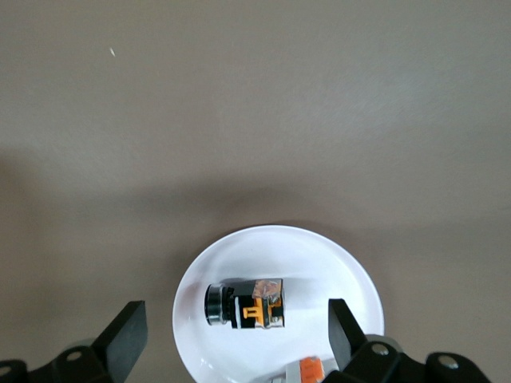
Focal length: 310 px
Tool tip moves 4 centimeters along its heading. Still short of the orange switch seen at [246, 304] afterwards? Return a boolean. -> true
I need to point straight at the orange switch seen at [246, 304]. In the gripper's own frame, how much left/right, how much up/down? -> right 0.3 centimeters and down 4.1 centimeters
